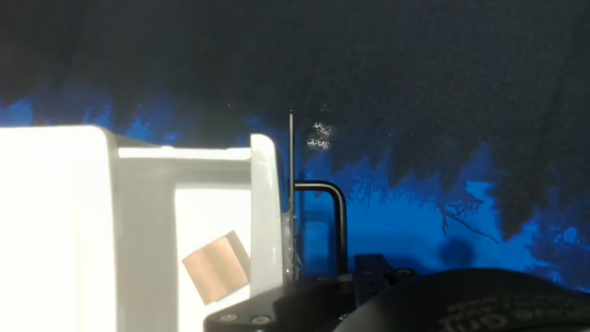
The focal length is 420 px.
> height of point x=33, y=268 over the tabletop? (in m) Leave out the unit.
0.200
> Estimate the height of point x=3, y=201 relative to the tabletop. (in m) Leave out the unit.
0.201
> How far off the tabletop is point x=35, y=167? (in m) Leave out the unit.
0.199
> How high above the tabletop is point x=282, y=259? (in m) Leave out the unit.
0.185
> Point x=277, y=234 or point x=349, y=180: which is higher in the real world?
point x=277, y=234
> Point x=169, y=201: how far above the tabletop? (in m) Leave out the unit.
0.112
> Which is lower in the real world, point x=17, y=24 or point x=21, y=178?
point x=17, y=24
